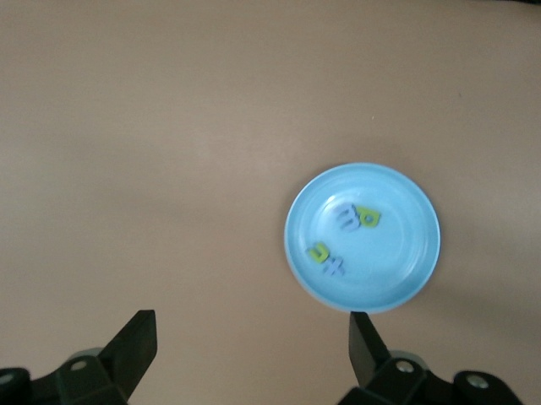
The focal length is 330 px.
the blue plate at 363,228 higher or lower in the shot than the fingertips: Higher.
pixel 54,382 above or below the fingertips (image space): Below.
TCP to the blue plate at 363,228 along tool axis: 28.4cm.
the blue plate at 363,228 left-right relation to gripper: Right.
